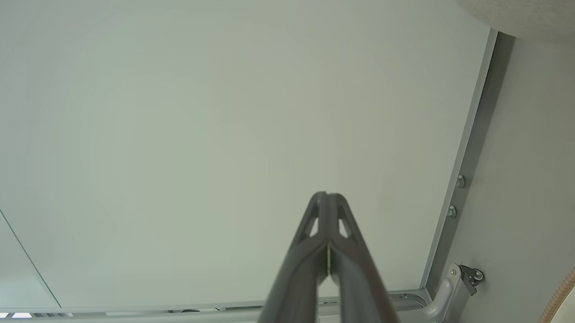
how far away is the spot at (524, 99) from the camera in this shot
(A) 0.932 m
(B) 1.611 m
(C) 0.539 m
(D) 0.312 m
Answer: C
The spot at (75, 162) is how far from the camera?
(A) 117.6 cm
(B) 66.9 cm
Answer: B
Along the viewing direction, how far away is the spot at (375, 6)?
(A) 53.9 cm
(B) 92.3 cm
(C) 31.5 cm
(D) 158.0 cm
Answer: A
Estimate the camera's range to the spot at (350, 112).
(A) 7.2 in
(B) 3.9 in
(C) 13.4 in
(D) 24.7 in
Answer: D
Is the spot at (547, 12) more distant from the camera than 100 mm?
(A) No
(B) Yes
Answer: B
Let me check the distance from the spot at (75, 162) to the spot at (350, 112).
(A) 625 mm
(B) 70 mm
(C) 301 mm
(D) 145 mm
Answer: A
